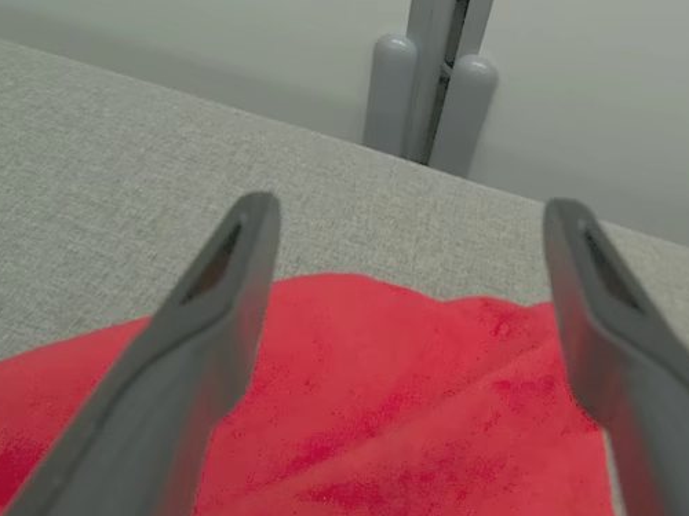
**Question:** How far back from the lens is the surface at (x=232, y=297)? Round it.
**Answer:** 9 cm.

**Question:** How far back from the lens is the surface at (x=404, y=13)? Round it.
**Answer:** 54 cm.

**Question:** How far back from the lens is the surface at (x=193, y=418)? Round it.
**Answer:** 8 cm.

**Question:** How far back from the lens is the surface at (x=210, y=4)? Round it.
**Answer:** 59 cm.

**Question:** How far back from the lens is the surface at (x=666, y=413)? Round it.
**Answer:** 7 cm.

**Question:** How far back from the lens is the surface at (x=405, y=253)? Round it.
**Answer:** 29 cm.

